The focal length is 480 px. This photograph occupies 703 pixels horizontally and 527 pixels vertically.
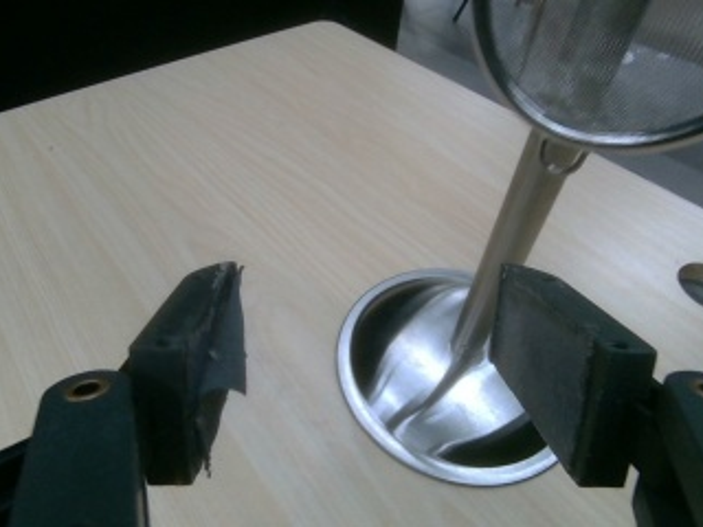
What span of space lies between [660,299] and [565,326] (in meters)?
0.323

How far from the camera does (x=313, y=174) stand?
0.412 m

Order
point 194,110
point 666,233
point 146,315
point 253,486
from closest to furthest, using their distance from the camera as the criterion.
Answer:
point 253,486, point 146,315, point 666,233, point 194,110

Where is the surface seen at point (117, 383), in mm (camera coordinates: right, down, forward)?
(-32, 17, 64)

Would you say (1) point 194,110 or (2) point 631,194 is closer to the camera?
(2) point 631,194

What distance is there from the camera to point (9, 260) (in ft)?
1.067

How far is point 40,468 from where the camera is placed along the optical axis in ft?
0.163

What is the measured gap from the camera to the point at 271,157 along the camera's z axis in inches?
16.76

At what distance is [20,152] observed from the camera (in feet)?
1.336

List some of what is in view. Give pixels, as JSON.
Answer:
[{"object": "strainer", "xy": [625, 66]}]

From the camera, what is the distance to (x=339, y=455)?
25.4cm

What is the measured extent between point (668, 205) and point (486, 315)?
270 millimetres

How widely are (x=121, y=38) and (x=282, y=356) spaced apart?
0.600 m

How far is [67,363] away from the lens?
276 millimetres

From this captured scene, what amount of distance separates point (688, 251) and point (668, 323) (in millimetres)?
84

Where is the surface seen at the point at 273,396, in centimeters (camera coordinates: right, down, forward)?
(-4.5, 7.7, 27.3)

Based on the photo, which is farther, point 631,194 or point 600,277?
point 631,194

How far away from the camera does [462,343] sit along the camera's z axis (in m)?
0.270
